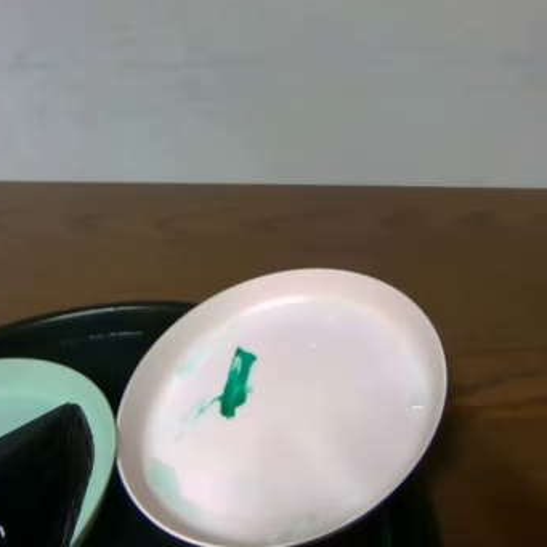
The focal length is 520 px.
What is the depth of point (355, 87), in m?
0.541
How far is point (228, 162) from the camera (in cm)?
59.9
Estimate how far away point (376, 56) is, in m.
0.523
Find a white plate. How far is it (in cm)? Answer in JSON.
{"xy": [265, 477], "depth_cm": 25.9}
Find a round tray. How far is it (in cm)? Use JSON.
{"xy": [97, 339], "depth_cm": 36.4}
